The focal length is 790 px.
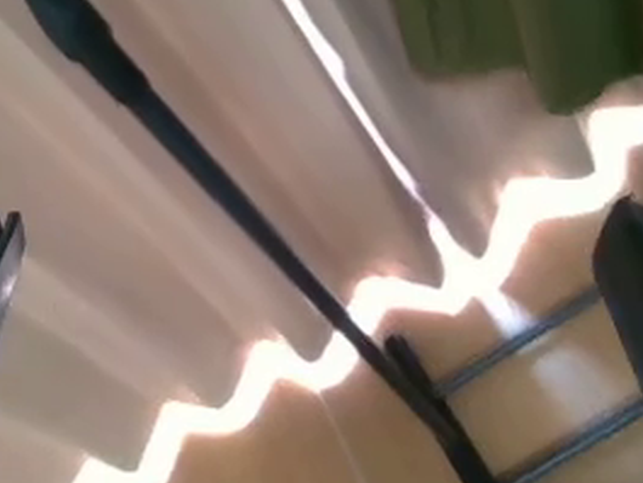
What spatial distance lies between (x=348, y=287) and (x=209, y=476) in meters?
0.394

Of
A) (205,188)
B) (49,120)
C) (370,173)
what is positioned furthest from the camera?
(370,173)

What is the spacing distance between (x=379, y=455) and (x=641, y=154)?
1.912 feet

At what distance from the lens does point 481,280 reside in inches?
47.74

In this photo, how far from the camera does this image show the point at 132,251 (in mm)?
1006

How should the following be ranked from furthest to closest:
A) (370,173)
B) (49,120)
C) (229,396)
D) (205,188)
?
(229,396) → (370,173) → (49,120) → (205,188)

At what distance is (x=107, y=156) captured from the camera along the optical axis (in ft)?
2.878

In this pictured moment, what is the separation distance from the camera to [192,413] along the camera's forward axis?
4.264 ft

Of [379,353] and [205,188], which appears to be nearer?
[205,188]

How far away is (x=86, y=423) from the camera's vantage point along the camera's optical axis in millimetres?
1184

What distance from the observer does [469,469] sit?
1.068 meters

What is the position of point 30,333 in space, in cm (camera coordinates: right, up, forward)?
(-38.2, -12.1, 99.6)

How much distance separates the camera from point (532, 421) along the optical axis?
1.094 meters

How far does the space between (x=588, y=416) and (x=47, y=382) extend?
2.410ft

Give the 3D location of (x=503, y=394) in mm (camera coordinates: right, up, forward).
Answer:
(250, -216, 1127)

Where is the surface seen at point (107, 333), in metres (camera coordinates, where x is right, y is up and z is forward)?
(-0.298, -0.129, 1.066)

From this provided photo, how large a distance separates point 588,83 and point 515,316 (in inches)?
19.33

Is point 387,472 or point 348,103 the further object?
point 387,472

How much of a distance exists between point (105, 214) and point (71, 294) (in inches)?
4.73

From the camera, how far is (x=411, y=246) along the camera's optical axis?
1156 millimetres

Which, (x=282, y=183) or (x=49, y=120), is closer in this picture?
(x=49, y=120)

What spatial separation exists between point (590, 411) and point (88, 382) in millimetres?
691

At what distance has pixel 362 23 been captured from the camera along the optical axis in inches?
33.45
